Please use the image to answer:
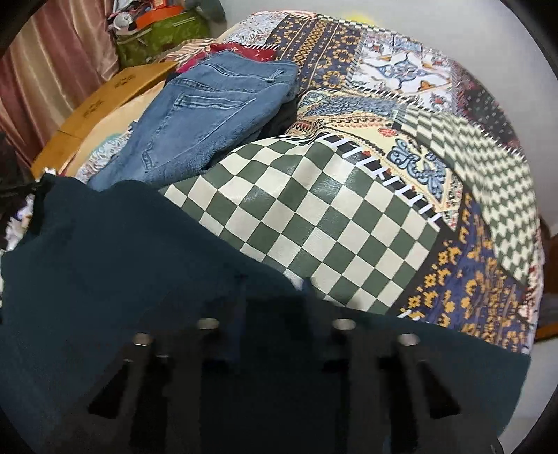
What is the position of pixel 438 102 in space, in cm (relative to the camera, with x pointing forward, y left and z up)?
(23.9, -28.3, 22.2)

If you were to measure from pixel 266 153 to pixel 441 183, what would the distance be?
14.7 cm

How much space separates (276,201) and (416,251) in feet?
0.359

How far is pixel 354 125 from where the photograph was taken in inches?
6.46

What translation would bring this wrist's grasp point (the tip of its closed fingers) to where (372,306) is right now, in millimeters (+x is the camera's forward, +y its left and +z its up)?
(4, -68, -16)

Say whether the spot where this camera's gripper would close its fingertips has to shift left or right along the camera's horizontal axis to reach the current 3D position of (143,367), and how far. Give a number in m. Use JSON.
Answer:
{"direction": "left", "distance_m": 0.042}

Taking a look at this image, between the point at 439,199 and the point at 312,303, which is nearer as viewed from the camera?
the point at 312,303

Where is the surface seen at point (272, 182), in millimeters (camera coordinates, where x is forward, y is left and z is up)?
(141, 1, 32)

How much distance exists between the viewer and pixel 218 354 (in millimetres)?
62

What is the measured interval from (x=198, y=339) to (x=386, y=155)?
0.550 ft

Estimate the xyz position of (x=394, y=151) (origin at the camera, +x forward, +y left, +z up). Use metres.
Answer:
(0.143, -0.095, 0.063)

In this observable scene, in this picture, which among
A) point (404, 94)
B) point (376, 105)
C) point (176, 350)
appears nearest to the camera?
point (176, 350)

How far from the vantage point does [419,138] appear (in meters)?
0.150

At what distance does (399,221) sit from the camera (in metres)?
0.136

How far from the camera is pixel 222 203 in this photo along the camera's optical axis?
14.4 centimetres

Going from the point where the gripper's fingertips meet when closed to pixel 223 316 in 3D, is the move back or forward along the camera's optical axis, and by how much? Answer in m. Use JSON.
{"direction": "back", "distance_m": 0.047}

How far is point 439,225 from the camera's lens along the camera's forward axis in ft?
0.434

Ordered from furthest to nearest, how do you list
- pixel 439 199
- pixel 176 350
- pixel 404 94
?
1. pixel 404 94
2. pixel 439 199
3. pixel 176 350

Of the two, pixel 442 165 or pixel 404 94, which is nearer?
pixel 442 165

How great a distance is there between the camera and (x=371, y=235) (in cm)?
13.9

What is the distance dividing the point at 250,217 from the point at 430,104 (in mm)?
360

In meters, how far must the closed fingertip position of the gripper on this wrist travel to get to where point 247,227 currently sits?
0.045

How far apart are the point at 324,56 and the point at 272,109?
0.271m

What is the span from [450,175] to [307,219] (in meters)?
0.141

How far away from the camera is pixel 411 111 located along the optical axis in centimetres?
18.7

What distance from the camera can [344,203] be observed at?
14.1 cm

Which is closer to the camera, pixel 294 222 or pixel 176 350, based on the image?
pixel 176 350
